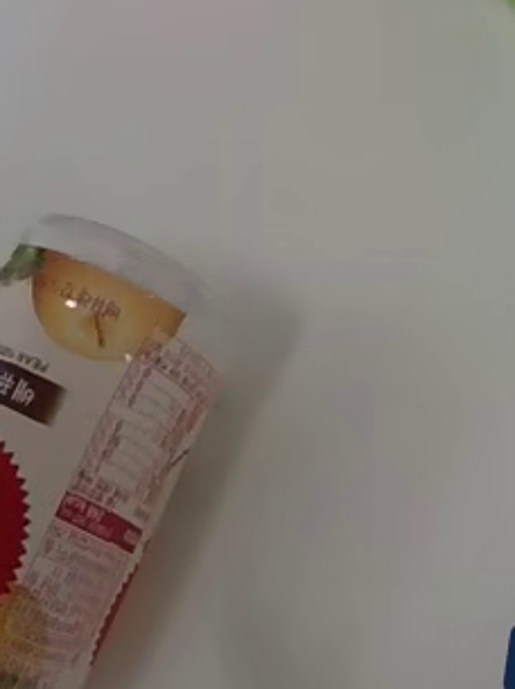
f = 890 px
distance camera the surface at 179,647 That's 9.4 inches.
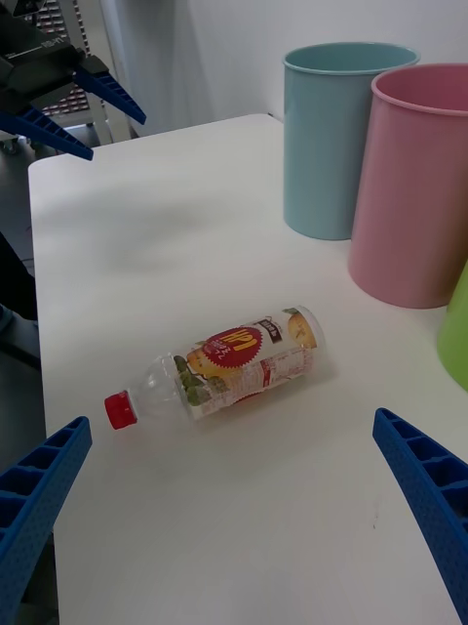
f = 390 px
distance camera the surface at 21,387 That's 55.8 inches.
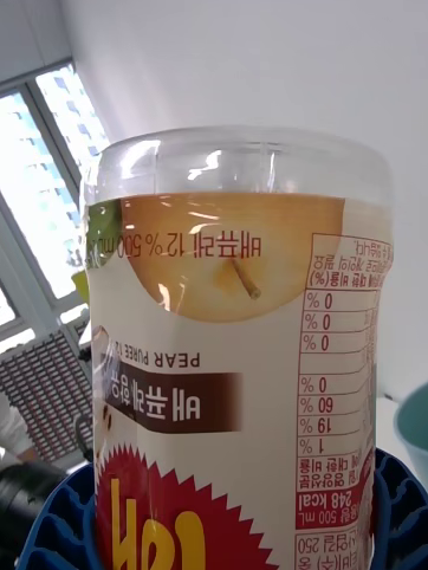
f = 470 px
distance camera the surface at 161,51 That's 52.5 inches.
